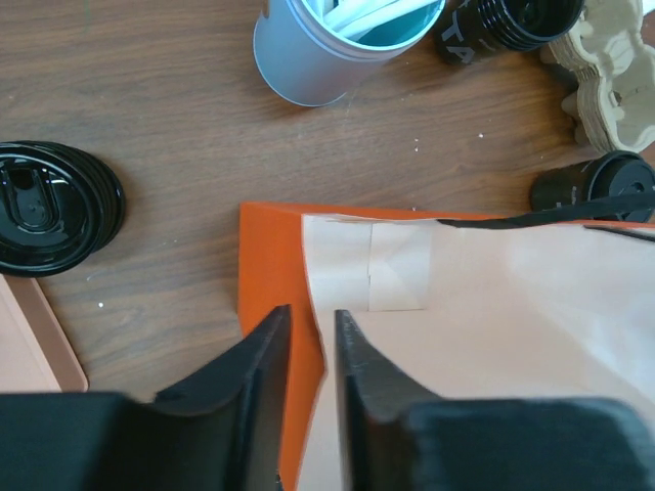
- If this photo were printed on clear film and viewed from the front, would the cup be on the right or left of the black lid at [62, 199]?
- right
- In a pixel editor, which arrow, left or right, would you hold to drag a marker placed on the black lid over to the cup?
- right
